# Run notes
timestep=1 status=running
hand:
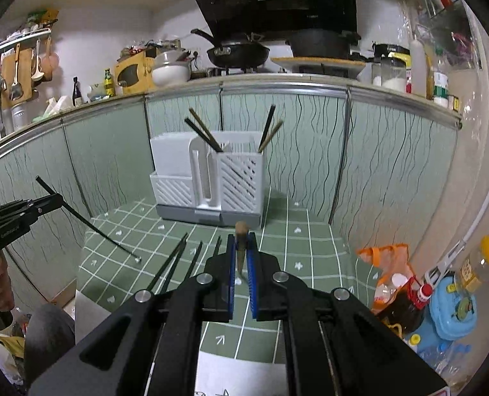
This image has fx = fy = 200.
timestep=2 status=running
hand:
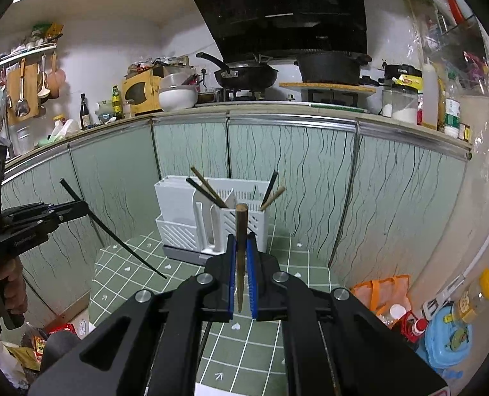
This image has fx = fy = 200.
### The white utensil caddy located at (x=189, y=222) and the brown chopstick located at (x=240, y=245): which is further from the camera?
That would be the white utensil caddy.

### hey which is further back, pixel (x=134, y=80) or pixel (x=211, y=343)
Looks like pixel (x=134, y=80).

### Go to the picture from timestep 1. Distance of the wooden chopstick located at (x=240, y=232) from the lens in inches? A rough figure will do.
The wooden chopstick located at (x=240, y=232) sits about 5 inches away.

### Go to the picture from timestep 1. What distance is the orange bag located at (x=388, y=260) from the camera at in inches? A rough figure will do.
21 inches, roughly.

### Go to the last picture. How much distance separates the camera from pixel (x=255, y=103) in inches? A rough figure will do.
Its depth is about 27 inches.

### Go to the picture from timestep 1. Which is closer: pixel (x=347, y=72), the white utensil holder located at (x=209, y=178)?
I'd say the white utensil holder located at (x=209, y=178).

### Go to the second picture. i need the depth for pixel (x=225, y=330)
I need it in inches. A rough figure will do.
Its depth is about 11 inches.

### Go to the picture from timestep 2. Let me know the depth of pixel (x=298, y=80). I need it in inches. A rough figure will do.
It's 39 inches away.

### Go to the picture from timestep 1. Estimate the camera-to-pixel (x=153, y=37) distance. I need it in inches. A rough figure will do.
The camera is 45 inches from pixel (x=153, y=37).

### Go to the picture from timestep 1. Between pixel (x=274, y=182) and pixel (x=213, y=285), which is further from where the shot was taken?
My answer is pixel (x=274, y=182).

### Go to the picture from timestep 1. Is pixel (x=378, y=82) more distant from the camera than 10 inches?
Yes

